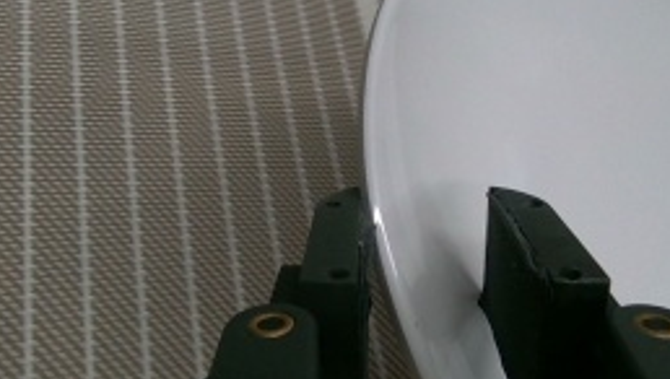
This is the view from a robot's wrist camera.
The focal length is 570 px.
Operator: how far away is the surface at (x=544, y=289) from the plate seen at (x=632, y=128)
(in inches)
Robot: 4.8
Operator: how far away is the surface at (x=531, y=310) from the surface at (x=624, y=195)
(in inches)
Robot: 4.1
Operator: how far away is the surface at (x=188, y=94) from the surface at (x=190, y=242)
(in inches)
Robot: 2.0
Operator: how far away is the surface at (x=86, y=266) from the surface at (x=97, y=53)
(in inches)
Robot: 2.7
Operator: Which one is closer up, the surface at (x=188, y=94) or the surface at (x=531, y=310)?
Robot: surface at (x=531, y=310)
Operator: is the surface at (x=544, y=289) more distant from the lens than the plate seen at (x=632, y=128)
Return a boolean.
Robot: False
